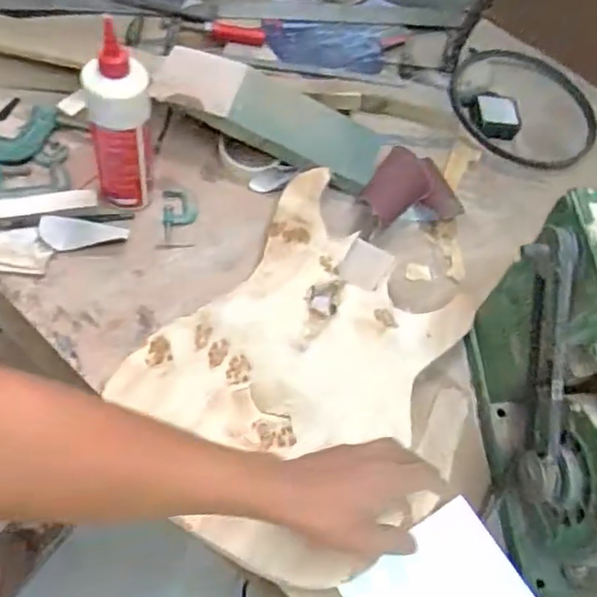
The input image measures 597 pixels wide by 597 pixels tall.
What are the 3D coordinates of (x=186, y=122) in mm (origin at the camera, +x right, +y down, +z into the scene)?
(-141, -221, 775)

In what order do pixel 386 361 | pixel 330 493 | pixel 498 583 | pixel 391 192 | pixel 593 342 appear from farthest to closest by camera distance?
pixel 391 192 > pixel 386 361 > pixel 498 583 > pixel 593 342 > pixel 330 493

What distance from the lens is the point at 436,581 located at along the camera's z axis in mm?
572

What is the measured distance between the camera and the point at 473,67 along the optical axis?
94.4 cm

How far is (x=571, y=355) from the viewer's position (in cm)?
54.8

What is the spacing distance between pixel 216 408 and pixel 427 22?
0.741m

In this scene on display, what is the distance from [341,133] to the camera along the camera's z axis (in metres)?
0.835

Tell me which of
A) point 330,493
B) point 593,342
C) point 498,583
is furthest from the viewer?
point 498,583

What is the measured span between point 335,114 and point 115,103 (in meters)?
0.331

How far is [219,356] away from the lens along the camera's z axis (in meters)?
0.620

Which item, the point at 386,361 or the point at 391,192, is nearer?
the point at 386,361

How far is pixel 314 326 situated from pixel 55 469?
361 mm

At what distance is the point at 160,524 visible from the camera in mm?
1192

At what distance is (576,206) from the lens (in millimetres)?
504

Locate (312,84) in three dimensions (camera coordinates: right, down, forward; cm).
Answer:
(2.0, -29.7, 85.8)

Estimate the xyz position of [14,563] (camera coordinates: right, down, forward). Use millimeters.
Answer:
(-521, 486, 1130)

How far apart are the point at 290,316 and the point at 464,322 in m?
0.196

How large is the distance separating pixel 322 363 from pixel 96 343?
245 mm

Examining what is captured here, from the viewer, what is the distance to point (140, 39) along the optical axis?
0.867 meters

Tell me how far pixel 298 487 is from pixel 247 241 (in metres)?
0.369

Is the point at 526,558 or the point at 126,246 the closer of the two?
the point at 526,558

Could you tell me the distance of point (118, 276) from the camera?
70.8cm

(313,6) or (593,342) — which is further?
(313,6)
